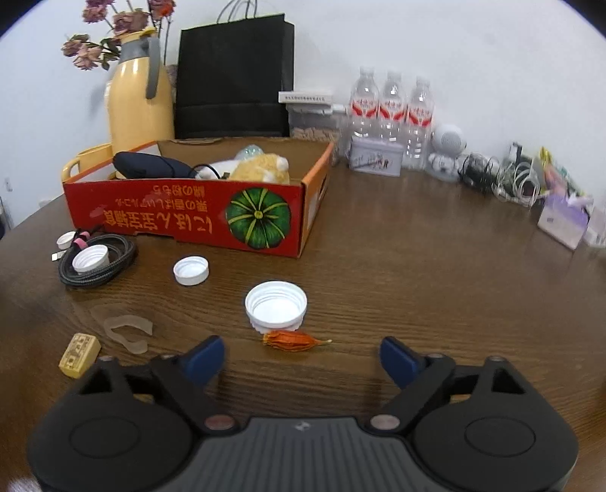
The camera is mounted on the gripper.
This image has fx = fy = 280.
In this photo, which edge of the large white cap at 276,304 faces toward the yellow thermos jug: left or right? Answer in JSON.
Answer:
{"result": "left"}
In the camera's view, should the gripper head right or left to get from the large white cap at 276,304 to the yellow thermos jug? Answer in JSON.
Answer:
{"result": "left"}
